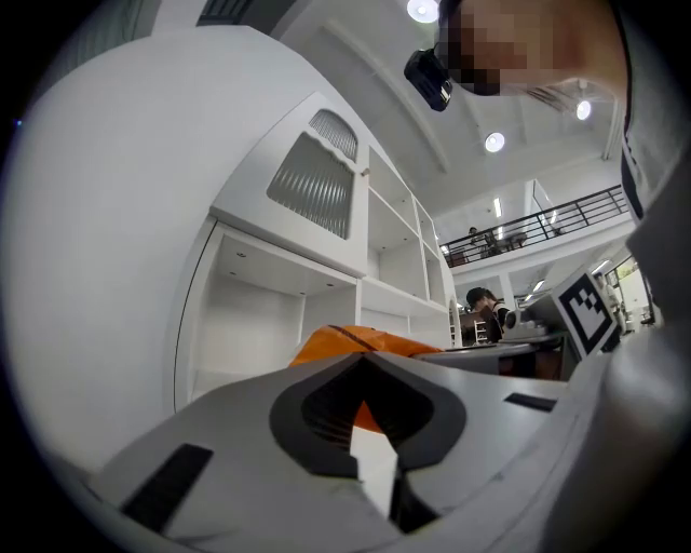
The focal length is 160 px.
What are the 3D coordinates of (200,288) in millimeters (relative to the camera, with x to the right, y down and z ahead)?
(-186, 18, 158)

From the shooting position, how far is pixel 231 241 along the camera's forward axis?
20.4 centimetres

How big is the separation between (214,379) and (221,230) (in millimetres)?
335

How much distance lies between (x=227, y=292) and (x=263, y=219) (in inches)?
9.76

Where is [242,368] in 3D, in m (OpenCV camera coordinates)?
(-0.265, 0.230, 0.318)

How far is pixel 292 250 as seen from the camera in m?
0.254

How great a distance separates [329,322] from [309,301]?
10.5 centimetres

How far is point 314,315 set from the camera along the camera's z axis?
40.5cm

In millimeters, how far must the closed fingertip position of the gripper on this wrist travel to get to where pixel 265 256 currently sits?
215

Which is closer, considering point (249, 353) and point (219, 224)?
point (219, 224)

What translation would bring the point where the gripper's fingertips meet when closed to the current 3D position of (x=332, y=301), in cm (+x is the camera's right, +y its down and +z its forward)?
(-5.3, 1.1, 26.3)

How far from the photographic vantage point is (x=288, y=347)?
417mm

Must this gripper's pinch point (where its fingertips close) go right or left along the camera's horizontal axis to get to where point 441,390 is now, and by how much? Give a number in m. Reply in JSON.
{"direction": "right", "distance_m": 0.030}

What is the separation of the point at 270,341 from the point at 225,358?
0.121 metres

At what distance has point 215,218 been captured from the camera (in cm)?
18.1

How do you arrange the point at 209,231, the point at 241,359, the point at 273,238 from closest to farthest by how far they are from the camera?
the point at 209,231
the point at 273,238
the point at 241,359

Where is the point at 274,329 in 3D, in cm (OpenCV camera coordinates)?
(-20.9, 15.3, 40.7)

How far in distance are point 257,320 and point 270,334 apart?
0.169 feet

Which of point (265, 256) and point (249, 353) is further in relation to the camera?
point (249, 353)

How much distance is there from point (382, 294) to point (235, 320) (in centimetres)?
41.1

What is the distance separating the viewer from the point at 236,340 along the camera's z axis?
1.088 ft

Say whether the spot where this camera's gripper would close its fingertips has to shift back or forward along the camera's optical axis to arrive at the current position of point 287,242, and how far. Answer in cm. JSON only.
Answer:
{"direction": "forward", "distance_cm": 13.8}

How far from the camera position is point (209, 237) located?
177 mm

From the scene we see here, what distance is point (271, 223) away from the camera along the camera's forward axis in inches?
9.19

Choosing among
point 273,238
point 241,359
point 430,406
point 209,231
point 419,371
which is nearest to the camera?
point 430,406

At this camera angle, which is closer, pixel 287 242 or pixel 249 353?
pixel 287 242

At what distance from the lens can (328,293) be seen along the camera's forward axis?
0.383 meters
